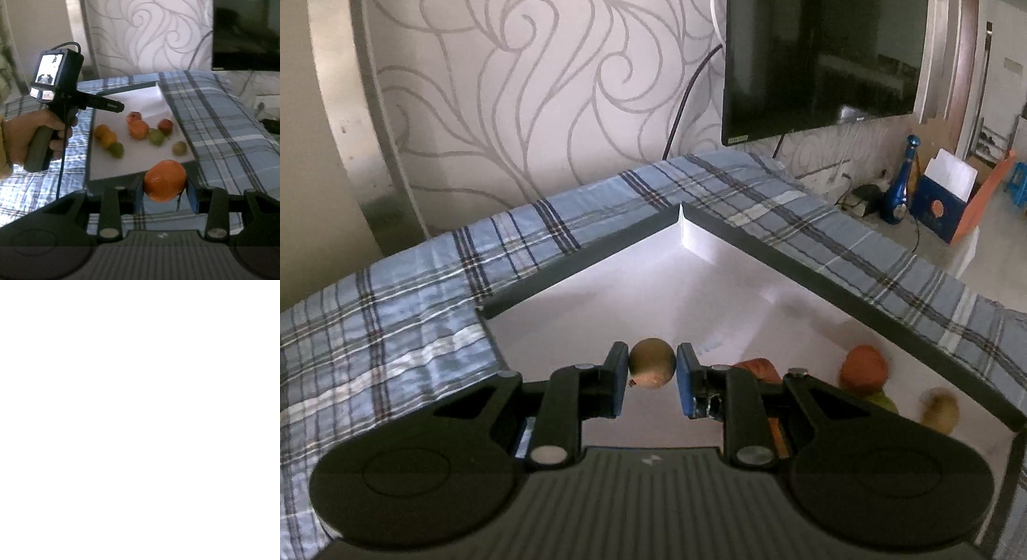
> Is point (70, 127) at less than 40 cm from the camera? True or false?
True
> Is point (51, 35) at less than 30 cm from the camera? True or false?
False
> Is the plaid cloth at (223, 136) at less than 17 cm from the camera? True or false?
False
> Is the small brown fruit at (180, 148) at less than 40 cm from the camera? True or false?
True
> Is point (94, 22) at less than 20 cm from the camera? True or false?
False
